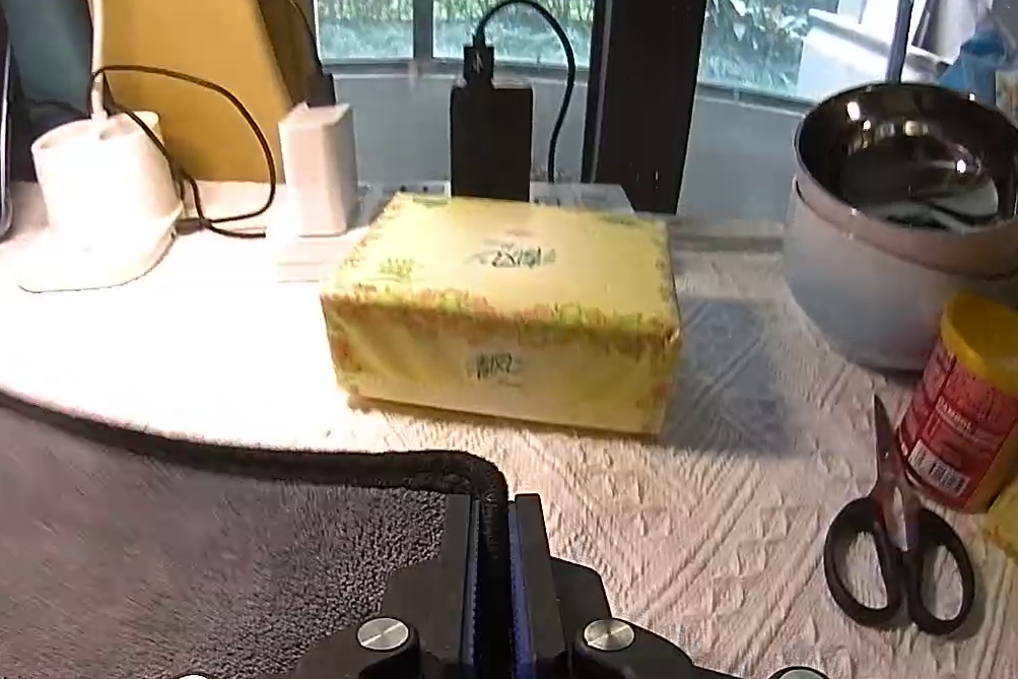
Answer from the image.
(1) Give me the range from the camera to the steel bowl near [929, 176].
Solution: 8.7 inches
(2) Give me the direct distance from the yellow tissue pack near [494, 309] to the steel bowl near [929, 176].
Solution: 8.1 inches
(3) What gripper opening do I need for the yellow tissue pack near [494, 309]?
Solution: 4.7 inches
